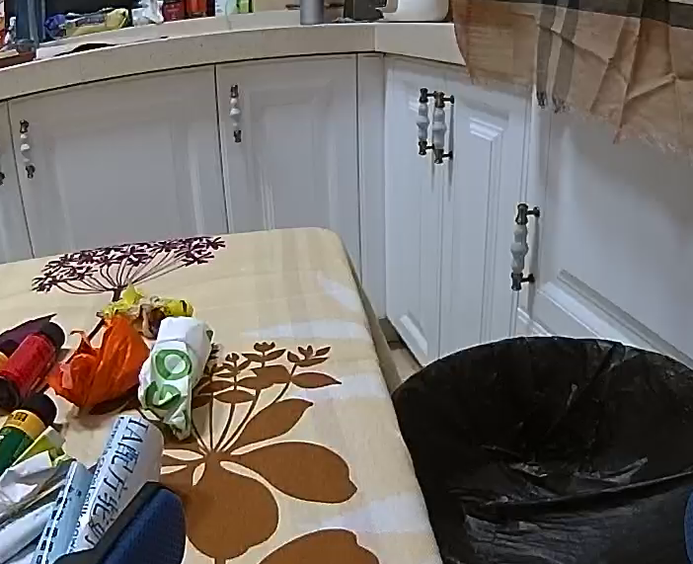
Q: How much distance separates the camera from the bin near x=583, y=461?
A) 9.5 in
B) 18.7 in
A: B
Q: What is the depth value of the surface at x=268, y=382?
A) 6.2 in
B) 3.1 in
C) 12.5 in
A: C
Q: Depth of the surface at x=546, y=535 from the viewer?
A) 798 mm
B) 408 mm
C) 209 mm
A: B
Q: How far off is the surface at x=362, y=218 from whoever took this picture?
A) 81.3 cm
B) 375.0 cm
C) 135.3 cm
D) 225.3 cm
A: C
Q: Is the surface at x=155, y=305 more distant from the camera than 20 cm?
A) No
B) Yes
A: B
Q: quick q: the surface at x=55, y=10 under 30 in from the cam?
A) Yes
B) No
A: B
